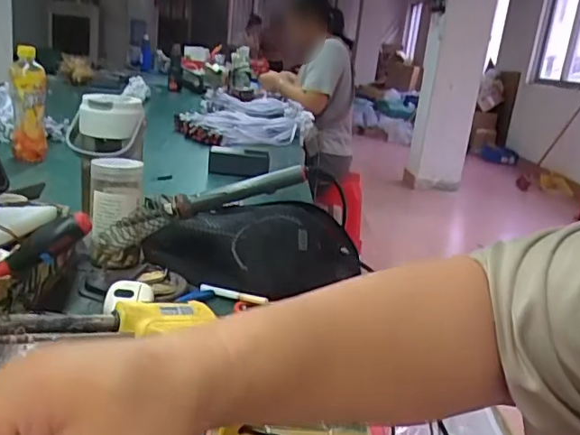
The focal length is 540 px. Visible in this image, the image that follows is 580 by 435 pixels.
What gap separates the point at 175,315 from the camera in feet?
1.514

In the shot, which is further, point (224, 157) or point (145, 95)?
point (145, 95)

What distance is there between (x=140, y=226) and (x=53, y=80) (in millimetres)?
1933

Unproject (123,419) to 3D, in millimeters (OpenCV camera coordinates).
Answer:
(-62, 74, 201)

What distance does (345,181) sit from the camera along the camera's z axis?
224.9cm

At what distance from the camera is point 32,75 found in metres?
1.005

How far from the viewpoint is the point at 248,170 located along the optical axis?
3.678 feet

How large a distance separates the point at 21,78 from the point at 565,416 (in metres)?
1.024

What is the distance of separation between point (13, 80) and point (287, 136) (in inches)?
29.66

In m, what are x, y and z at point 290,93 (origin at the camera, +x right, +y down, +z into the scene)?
(0.003, -0.510, 2.238)

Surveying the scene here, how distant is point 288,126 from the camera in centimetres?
161.9

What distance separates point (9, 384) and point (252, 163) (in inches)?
36.76

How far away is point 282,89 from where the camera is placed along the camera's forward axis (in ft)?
7.643

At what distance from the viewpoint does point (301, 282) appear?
2.031 ft

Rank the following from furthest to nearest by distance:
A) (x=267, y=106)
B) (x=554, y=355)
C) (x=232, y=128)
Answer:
(x=267, y=106)
(x=232, y=128)
(x=554, y=355)

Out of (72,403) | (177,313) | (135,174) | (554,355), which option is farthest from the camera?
(135,174)

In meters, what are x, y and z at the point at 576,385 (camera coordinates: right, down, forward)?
(0.158, 0.093, 0.300)

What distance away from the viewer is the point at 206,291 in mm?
591

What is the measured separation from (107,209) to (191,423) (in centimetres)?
43.0

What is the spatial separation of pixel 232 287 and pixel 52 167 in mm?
696

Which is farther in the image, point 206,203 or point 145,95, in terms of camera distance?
point 145,95

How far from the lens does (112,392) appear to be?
0.667 ft

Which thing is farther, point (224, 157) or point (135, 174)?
point (224, 157)
